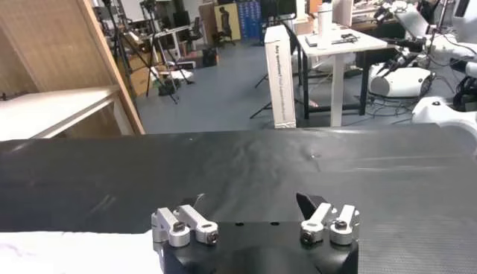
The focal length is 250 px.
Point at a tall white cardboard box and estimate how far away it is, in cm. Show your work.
Location: (279, 75)
Edge pixels: (268, 77), (292, 75)
Span in the image = √((292 - 268)² + (77 - 75)²) = 24 px
Actual span ≈ 11.5 cm
Distance from the camera = focal length · actual span / span in the image = 250 · 11.5 / 24 = 119.8 cm
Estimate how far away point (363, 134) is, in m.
0.496
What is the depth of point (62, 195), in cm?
47.5
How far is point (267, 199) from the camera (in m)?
0.381
